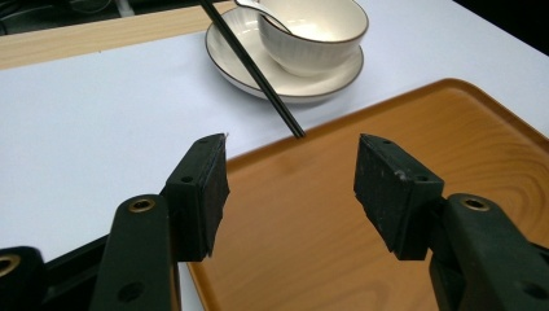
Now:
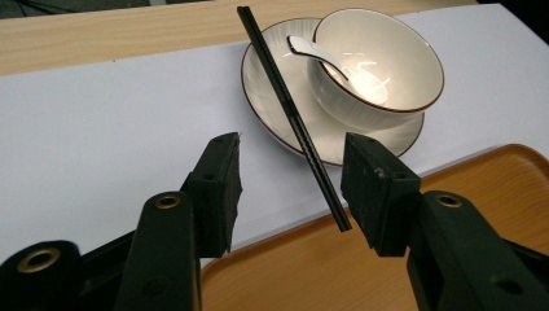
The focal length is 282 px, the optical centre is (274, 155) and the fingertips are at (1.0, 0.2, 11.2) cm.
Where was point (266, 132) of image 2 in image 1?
[234, 90]
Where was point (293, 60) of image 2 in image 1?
[251, 35]
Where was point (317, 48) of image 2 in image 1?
[261, 5]
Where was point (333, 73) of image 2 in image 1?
[275, 23]
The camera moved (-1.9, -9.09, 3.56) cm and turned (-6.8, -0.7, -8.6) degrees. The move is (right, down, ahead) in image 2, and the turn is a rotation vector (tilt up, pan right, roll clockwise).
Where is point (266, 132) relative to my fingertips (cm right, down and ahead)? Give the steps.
In image 1: (234, 90)
Lens distortion: small
With the camera's turn undone = (234, 90) rotated by (6.8, 0.7, 8.6) degrees = (249, 49)
Parallax in y = 49 - 132 = -83 px
Pixels from centre = 49 - 155 = -106 px
Depth = (focal length · move down - pixels from centre · move ahead) / parallax = (282 · (-9.09) - (-106) · 3.56) / (-83) = (-2563.38 - (-377.36)) / (-83) = -2186.02 / (-83) = 26.3 cm
Right of the camera = (x - centre x) · depth / focal length = (266 - 274) · 26.3 / 282 = -0.7 cm
Down from the camera = (y - centre y) · depth / focal length = (132 - 155) · 26.3 / 282 = -2.1 cm
Offset = (right, down, depth) - fingertips = (-0.7, -2.1, 26.3) - (1.0, 0.2, 11.2) = (-1.7, -2.3, 15.1) cm
Would the fingertips close on that exact spot? no
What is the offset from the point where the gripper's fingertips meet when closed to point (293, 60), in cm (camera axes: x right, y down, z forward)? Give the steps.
In image 1: (251, 35)
Lens distortion: small
With the camera's turn undone = (251, 35) rotated by (6.8, 0.7, 8.6) degrees = (275, -9)
Parallax in y = -9 - 60 = -69 px
Pixels from centre = -9 - 155 = -164 px
Depth = (focal length · move down - pixels from centre · move ahead) / parallax = (282 · (-9.09) - (-164) · 3.56) / (-69) = (-2563.38 - (-583.84)) / (-69) = -1979.54 / (-69) = 28.7 cm
Right of the camera = (x - centre x) · depth / focal length = (293 - 274) · 28.7 / 282 = 1.9 cm
Down from the camera = (y - centre y) · depth / focal length = (60 - 155) · 28.7 / 282 = -9.7 cm
Offset = (right, down, depth) - fingertips = (1.9, -9.7, 28.7) - (1.0, 0.2, 11.2) = (0.9, -9.9, 17.5) cm
Would the fingertips close on that exact spot? no
